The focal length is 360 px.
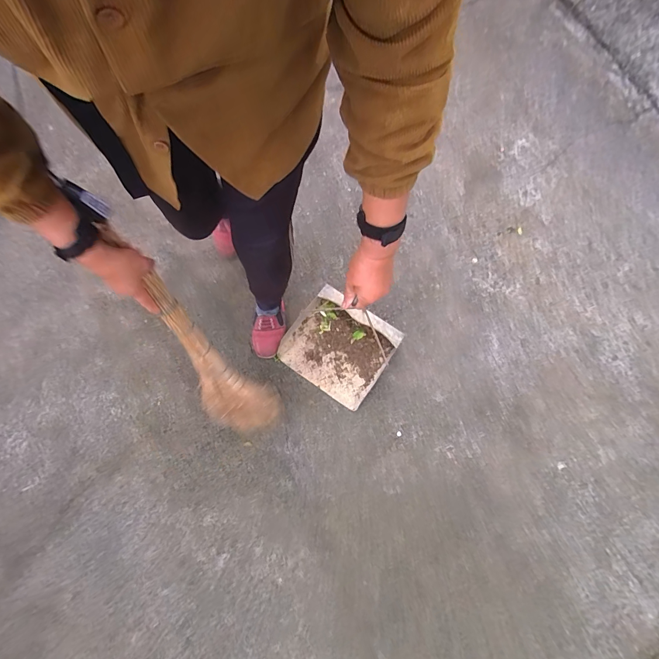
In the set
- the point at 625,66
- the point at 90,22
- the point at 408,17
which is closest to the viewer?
the point at 90,22

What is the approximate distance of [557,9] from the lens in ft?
5.030

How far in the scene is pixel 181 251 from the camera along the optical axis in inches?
48.50

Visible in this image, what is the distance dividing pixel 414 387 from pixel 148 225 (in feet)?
3.442

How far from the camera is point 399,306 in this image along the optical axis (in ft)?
3.964

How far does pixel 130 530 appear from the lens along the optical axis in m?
0.960

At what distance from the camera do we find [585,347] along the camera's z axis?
4.004 feet

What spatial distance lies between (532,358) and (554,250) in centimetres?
38.7

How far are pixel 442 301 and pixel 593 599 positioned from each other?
0.918m

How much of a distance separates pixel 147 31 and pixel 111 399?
43.20 inches

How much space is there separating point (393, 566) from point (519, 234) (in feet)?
3.681

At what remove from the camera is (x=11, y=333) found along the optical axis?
1100mm

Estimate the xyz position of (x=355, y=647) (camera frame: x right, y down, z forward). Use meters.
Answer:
(0.065, 0.839, 0.899)

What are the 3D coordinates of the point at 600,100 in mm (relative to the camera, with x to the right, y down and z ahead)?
(976, -824, 1465)

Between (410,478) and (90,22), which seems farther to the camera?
(410,478)

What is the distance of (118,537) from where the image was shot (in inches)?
37.47

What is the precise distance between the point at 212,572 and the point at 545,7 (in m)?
2.286

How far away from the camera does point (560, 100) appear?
56.98 inches

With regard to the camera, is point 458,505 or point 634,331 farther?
point 634,331

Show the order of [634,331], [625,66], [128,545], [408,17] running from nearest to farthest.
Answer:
[408,17]
[128,545]
[634,331]
[625,66]

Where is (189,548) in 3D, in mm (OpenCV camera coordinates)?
(-403, 627, 952)

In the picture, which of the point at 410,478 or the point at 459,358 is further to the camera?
the point at 459,358

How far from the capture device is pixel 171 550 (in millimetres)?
949
